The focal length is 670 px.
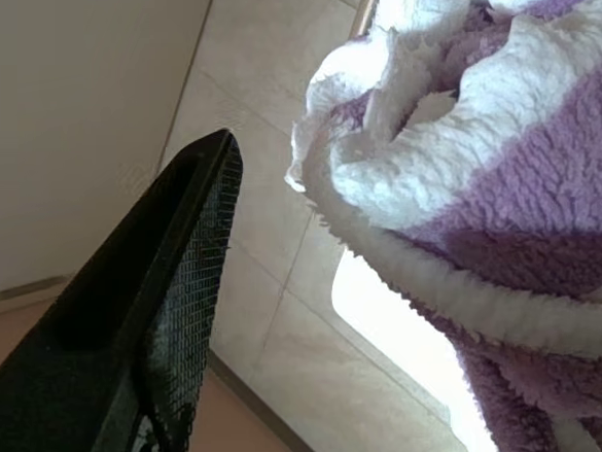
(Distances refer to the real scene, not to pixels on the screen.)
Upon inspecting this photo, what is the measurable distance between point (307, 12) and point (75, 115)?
0.509 metres

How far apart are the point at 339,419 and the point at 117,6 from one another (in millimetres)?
931

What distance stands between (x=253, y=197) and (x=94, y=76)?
39.3 cm

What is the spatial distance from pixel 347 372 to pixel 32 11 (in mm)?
887

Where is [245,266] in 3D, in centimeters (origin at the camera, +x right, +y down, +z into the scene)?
(-11.7, 8.8, 155.1)

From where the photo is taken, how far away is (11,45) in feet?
4.052

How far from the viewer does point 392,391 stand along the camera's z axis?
1323mm

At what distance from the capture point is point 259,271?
1523 millimetres

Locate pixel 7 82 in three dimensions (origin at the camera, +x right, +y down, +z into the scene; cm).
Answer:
(-51.3, -25.8, 127.7)

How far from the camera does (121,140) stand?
152.8 cm

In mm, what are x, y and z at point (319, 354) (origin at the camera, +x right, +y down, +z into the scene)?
(45, 270, 1447)

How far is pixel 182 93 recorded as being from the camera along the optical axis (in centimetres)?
156.2

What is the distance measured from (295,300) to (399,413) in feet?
1.059

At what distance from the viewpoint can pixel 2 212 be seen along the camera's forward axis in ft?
4.794

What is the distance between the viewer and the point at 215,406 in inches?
62.18

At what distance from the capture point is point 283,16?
1.320 metres

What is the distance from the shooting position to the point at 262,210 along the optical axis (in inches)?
58.04
